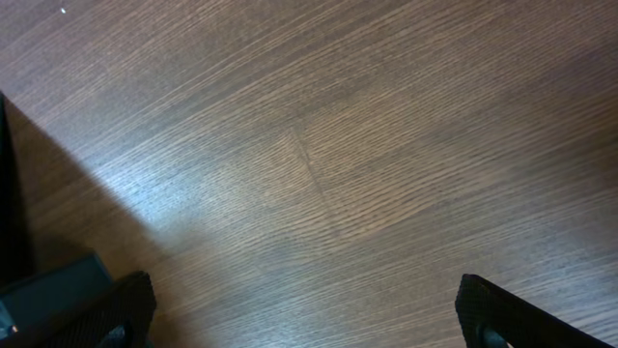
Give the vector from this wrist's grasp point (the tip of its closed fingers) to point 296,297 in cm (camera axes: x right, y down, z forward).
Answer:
(-0.7, 6.8, 16.5)

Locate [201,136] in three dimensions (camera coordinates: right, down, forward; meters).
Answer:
(-0.085, -0.029, 0.255)

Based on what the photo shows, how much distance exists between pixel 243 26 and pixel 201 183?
0.129 metres

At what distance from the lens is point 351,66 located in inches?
9.08

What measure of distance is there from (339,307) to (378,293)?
0.111ft

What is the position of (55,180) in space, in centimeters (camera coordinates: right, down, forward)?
(-22.8, 0.7, 28.3)

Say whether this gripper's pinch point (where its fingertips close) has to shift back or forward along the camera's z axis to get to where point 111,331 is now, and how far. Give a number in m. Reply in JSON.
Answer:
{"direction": "back", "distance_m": 0.020}

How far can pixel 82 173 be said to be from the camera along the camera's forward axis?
10.92 inches

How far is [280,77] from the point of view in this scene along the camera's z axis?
24.0 cm

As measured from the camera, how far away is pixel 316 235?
251 mm

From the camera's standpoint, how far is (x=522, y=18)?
0.688ft

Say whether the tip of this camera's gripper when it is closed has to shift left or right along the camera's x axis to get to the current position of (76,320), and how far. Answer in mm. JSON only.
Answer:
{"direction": "left", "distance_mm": 47}

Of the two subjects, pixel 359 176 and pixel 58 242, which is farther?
pixel 58 242

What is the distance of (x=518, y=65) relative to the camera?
214mm

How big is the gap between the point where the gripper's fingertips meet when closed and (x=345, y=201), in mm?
153

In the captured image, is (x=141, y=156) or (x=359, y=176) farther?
(x=141, y=156)

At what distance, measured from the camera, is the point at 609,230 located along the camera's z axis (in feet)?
0.711

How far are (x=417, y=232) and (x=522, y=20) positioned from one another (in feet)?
0.535

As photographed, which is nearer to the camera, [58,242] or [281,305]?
[281,305]

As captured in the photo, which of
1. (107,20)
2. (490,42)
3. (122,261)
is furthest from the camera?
(122,261)

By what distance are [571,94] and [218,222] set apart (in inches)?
10.85

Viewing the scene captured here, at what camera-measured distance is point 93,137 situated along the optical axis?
271 millimetres

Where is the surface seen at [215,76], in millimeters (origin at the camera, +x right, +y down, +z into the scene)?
(-71, -76, 247)

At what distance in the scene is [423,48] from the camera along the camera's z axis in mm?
222

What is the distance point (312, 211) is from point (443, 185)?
10.1cm

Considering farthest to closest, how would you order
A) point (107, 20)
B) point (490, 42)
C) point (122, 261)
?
point (122, 261)
point (107, 20)
point (490, 42)
